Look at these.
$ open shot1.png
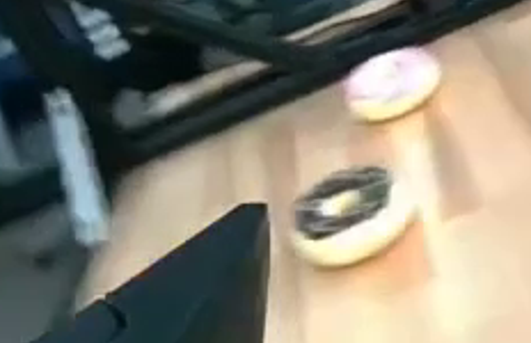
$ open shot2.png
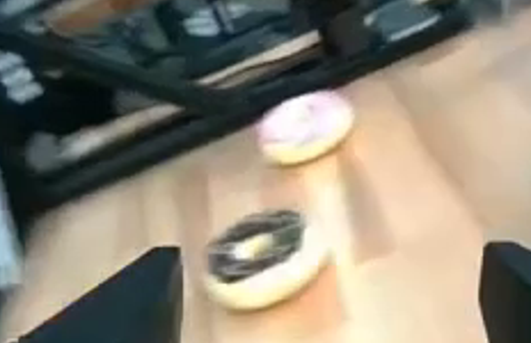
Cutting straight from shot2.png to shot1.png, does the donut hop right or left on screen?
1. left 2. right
2

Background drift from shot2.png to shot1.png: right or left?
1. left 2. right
2

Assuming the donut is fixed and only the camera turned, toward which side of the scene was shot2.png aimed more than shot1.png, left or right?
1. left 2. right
2

